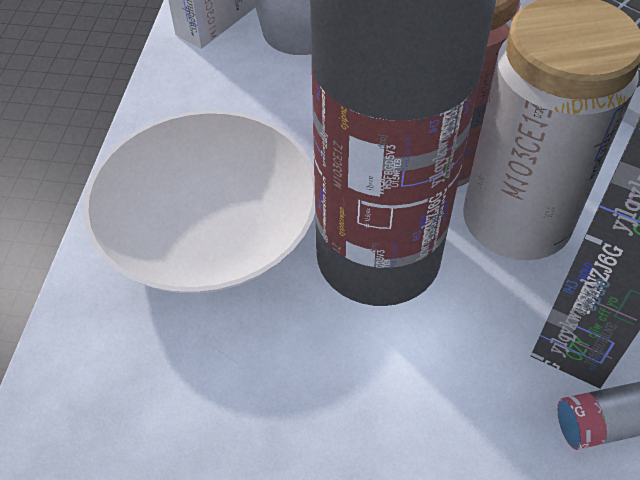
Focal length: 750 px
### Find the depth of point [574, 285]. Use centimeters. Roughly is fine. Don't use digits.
thirty-five centimetres

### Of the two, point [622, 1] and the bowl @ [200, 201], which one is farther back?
point [622, 1]

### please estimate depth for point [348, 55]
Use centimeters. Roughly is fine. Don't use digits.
thirty centimetres

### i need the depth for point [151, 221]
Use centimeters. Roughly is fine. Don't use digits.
forty-seven centimetres

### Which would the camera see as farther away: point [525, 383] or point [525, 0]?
point [525, 0]

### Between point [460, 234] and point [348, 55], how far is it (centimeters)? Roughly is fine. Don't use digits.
twenty centimetres

